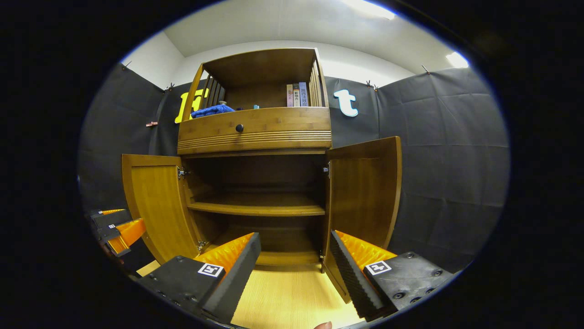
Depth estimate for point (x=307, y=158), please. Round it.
86 cm
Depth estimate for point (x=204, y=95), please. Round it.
55 cm
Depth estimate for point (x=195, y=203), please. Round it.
49 cm
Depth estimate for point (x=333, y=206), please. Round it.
40 cm
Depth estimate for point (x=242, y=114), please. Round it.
43 cm
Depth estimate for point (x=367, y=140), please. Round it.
104 cm
